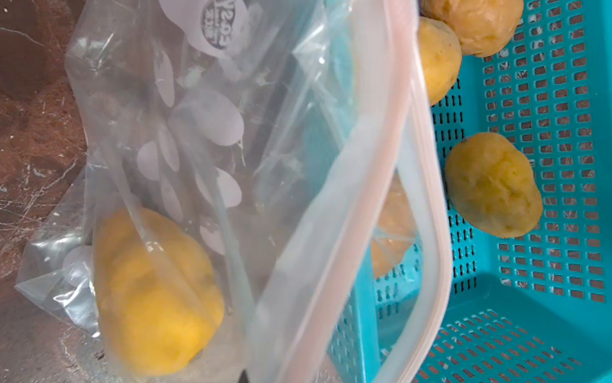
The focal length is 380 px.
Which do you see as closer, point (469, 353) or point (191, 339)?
point (191, 339)

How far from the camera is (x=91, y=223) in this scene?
22.4cm

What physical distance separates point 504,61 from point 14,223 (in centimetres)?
40.9

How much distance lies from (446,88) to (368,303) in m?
0.18

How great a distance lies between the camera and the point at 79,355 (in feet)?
0.74

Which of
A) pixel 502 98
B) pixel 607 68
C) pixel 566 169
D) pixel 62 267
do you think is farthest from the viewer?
pixel 502 98

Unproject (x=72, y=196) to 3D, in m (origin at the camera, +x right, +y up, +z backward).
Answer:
(-0.145, -0.002, -0.222)

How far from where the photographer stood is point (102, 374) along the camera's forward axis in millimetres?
234

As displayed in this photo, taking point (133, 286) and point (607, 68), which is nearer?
point (133, 286)

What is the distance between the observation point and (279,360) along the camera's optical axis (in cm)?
8.3

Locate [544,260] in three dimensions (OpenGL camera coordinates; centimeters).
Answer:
(21.0, -5.7, -36.6)

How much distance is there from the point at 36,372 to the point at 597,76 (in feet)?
1.45

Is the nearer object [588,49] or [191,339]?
[191,339]

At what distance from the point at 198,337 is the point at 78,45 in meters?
0.18

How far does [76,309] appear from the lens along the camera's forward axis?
0.23m

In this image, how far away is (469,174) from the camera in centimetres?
33.6

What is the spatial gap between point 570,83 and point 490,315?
20.1 cm

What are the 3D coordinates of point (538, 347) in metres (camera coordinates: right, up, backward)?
(0.189, -0.119, -0.339)

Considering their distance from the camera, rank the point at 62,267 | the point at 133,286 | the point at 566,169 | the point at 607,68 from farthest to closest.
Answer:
the point at 566,169 → the point at 607,68 → the point at 62,267 → the point at 133,286

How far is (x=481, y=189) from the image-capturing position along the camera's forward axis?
1.088ft

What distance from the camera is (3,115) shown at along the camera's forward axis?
202 millimetres

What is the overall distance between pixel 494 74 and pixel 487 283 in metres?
0.19

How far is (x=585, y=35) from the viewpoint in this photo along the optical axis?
31.9 centimetres
